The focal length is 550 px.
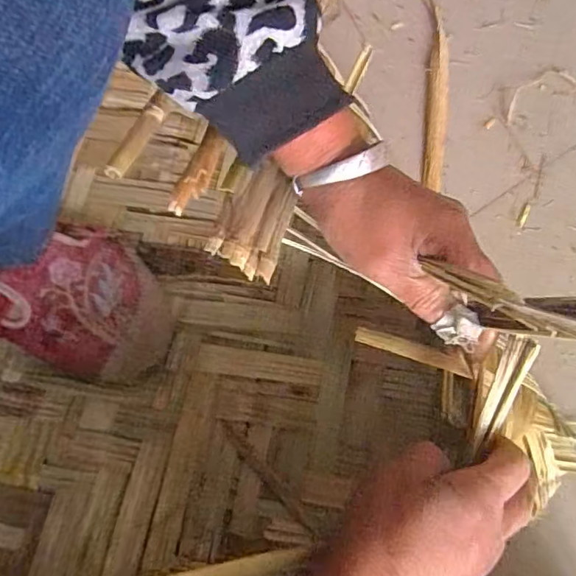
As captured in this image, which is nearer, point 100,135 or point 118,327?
point 118,327

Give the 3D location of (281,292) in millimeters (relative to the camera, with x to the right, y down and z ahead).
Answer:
(-2, 3, 432)

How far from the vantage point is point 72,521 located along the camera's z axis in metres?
0.42

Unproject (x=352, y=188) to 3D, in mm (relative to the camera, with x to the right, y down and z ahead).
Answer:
(34, -51, 279)

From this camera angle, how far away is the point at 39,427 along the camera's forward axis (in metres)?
0.45

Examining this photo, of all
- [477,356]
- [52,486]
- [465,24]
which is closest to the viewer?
[477,356]

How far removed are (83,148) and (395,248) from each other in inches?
13.14

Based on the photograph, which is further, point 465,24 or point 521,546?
point 465,24

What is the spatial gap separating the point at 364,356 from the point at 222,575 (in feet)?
0.63

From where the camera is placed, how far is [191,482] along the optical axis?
41.5 centimetres

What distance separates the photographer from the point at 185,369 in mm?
433

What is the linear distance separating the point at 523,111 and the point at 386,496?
357 millimetres

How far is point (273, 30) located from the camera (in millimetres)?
257

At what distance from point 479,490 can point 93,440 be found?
29.4 centimetres

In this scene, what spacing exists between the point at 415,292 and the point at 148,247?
0.26 metres

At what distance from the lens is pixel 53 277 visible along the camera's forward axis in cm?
42.5

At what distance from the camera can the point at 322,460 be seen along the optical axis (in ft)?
1.32

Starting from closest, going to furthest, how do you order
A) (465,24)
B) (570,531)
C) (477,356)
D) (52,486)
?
1. (477,356)
2. (570,531)
3. (52,486)
4. (465,24)

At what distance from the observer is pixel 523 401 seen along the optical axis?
0.37m

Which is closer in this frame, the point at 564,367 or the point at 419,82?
the point at 564,367

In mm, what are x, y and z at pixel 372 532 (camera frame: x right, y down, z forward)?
(38, 107, 243)

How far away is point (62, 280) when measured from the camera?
427 millimetres

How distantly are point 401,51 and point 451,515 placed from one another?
399 millimetres
